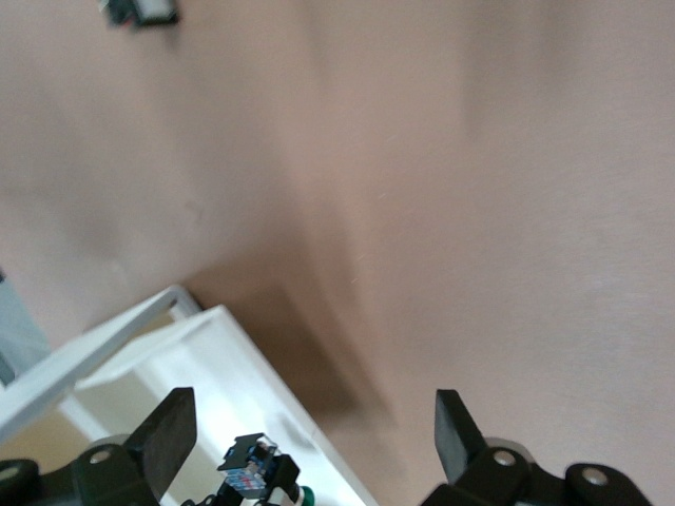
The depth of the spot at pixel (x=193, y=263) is 17.4 inches.
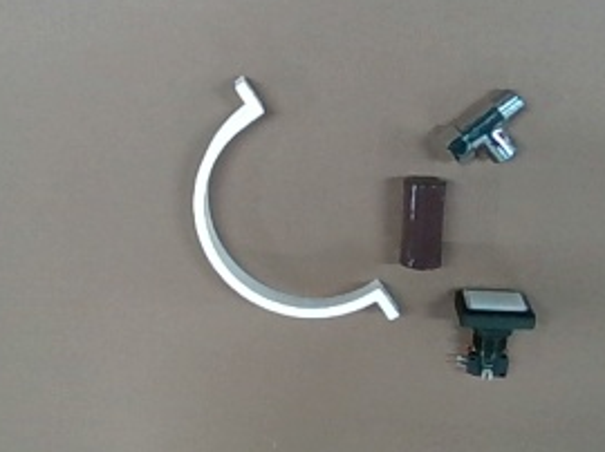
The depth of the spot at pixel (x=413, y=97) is 23.7 inches.
